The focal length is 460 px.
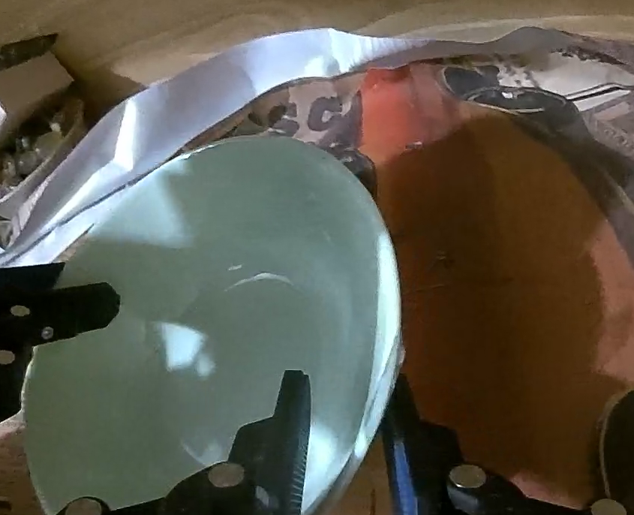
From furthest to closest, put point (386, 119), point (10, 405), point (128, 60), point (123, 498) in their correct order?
point (128, 60), point (386, 119), point (123, 498), point (10, 405)

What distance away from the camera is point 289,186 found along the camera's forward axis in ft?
0.516

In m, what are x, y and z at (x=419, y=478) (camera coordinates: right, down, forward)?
(0.019, 0.041, 0.077)

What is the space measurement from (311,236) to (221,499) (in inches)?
4.12

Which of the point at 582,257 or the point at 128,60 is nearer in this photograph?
the point at 582,257

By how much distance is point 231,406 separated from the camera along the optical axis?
0.532ft

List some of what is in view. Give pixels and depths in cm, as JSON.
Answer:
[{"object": "bowl", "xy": [217, 319], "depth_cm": 18.2}]

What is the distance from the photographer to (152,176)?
0.171 metres

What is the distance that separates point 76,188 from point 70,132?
0.044 m

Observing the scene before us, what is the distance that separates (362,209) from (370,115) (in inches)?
6.02

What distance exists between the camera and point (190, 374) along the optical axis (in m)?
0.175

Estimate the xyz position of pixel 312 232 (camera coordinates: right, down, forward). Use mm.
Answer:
(-2, -9, 162)

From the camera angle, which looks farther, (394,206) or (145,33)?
(145,33)

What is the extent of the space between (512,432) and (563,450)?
18 millimetres

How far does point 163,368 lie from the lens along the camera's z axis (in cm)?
17.8

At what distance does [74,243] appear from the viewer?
0.253 m

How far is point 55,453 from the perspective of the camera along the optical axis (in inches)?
5.50

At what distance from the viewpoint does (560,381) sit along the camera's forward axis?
134 millimetres
